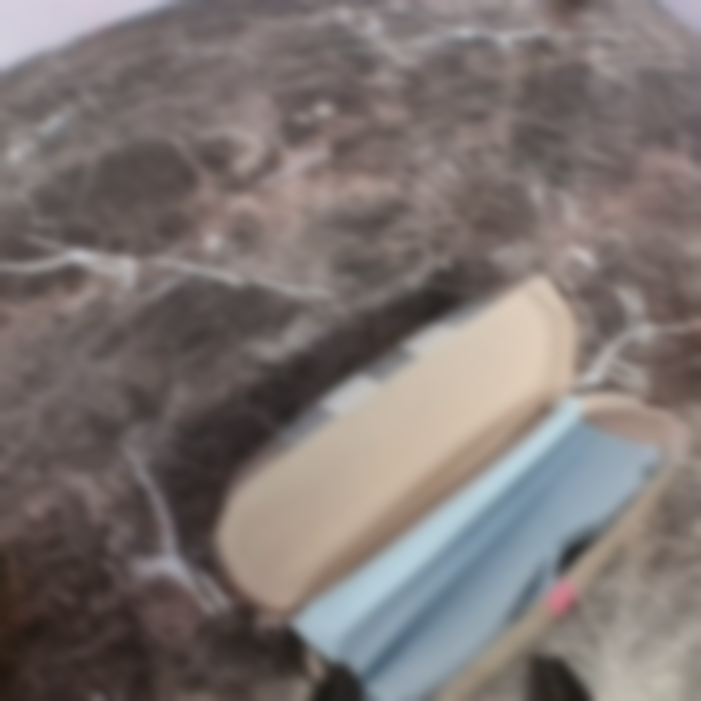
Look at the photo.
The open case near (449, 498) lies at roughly 19.4 cm from the camera.
